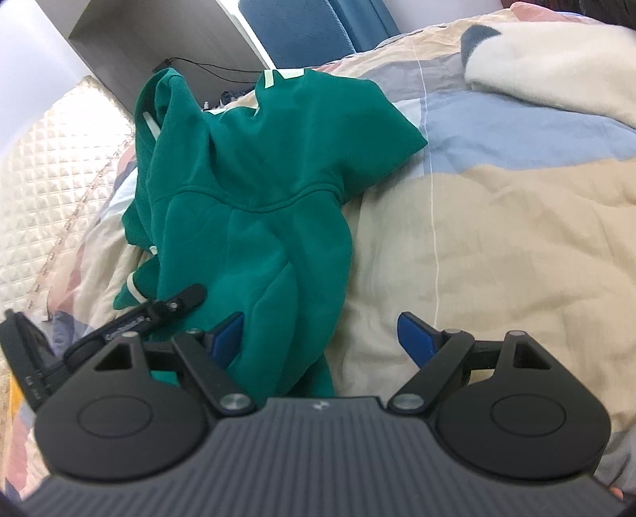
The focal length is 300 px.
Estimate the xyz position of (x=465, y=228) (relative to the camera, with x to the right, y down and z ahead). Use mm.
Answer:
(104, -18, 199)

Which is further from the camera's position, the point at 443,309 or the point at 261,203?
the point at 261,203

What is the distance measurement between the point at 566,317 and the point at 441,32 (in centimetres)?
51.5

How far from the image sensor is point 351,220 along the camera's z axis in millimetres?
265

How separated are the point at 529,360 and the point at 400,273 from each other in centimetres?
14.0

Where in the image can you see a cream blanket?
(557, 60)

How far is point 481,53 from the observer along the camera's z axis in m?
0.270

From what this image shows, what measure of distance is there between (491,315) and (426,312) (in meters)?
0.043

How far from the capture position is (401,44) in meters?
0.430

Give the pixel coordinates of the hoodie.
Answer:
[254, 191]

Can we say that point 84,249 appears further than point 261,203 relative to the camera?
Yes

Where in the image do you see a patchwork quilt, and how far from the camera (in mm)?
(497, 223), 187 mm

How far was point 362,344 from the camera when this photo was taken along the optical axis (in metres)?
0.189

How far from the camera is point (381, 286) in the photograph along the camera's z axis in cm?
20.8

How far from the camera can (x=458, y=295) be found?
17.4 centimetres

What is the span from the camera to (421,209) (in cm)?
23.0

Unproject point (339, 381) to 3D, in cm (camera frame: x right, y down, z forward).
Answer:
(1.0, 8.5, 18.2)

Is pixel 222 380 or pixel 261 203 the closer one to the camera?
pixel 222 380

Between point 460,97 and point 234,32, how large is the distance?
1329mm

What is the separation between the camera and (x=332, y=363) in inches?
7.60

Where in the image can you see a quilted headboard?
[52,179]
